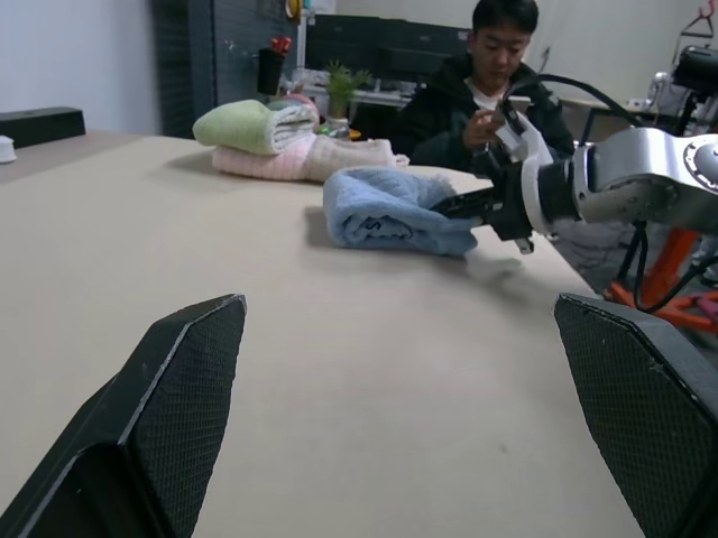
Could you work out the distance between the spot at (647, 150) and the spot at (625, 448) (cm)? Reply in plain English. Around 30.2 cm.
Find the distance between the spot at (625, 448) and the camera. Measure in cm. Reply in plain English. I'd say 7.6 cm.
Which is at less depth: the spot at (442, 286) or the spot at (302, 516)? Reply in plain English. The spot at (302, 516).
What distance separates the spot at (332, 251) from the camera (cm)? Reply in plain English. I'd estimate 39.2 cm.
